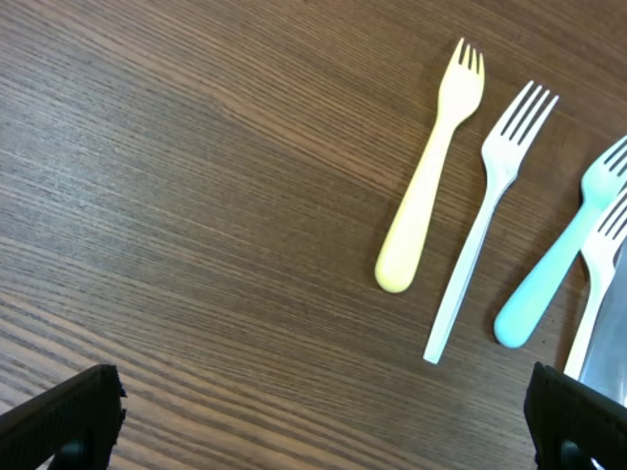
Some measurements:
To extend this photo's scene beyond the gripper, continuing away from the white plastic fork near (619, 217), should I add canvas on the left or right edge?
Answer:
left
If the yellow plastic fork near (463, 82) stays put and the white plastic fork near (619, 217) is nudged so they touch, which way is the white plastic fork near (619, 217) nudged, right or left, as the camera sees it?
Answer:
left
If the items were numbered upward starting from the bottom of the picture, which of the yellow plastic fork near (463, 82) or the white plastic fork near (619, 217) gets the smaller number?
Answer:
the white plastic fork
Would lifting the yellow plastic fork near (463, 82) straight up in the picture leave it on the left side of the image?
Answer:
no
